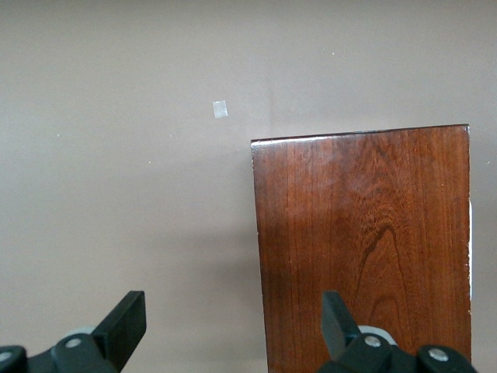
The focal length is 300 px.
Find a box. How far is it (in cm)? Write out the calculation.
Pixel: (366, 249)
Endpoints: (259, 258), (468, 242)
Size in pixels = sqrt((468 - 259)**2 + (258 - 242)**2) = 210 px
Actual size ~ 25.4 cm
Depth = focal length * actual size / size in pixels = 300 * 25.4 / 210 = 36.3 cm
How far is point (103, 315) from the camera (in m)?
0.604
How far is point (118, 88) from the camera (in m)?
0.562
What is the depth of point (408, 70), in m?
0.544
